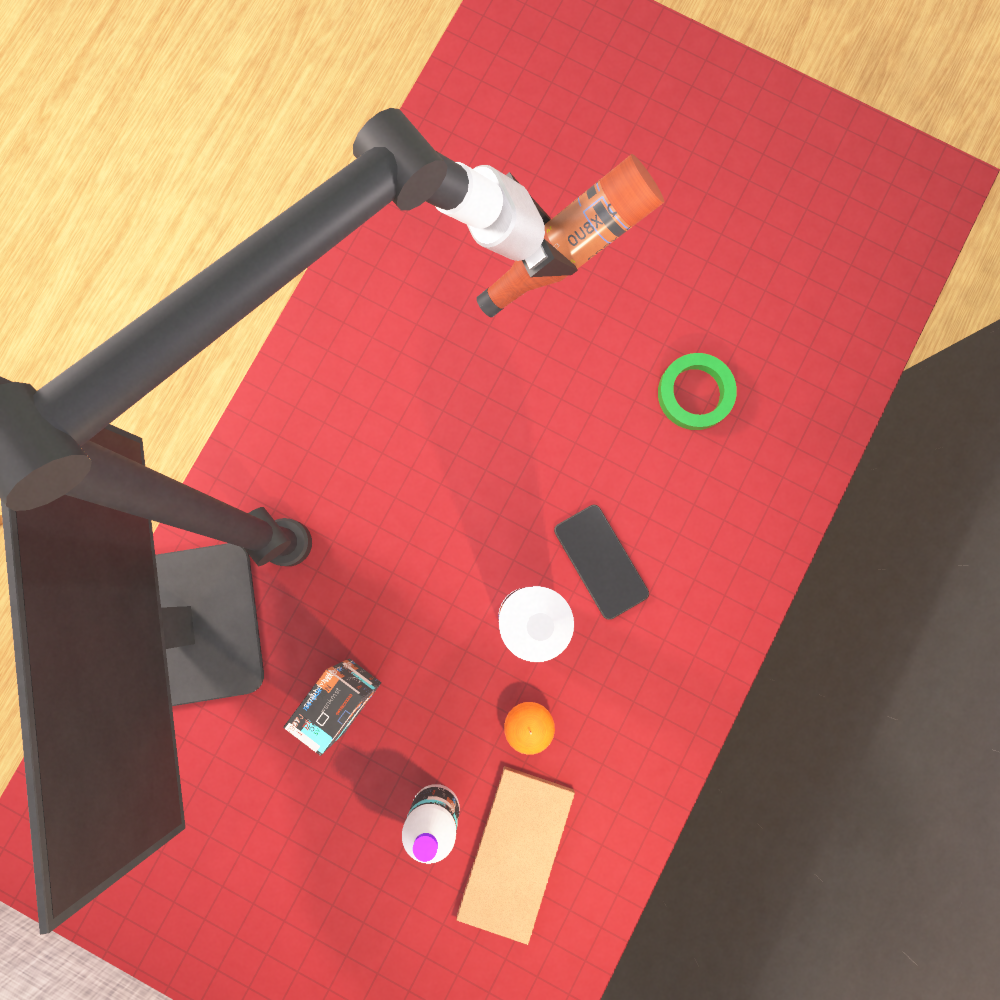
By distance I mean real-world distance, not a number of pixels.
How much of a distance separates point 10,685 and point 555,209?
175.4cm

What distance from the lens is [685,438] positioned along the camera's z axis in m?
1.205

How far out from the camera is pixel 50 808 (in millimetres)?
726

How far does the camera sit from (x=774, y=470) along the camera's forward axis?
120.0 cm

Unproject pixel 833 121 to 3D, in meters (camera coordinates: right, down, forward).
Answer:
(0.527, -0.598, 1.264)

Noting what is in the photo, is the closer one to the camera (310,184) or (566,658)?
(566,658)

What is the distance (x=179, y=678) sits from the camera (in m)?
1.150

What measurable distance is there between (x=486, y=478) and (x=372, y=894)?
0.613 metres

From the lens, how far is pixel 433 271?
123.2cm

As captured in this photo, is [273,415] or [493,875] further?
[273,415]

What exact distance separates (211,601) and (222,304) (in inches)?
28.45

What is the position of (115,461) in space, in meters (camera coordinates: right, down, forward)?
(-0.272, -0.027, 0.566)

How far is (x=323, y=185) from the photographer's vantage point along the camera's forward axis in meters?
0.598

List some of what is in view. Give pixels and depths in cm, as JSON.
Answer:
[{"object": "bottle", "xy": [431, 824], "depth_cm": 99.8}]

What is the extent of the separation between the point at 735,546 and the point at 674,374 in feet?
0.890

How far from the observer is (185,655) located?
1154 millimetres

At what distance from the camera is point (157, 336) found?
512 millimetres

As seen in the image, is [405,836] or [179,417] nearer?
[405,836]
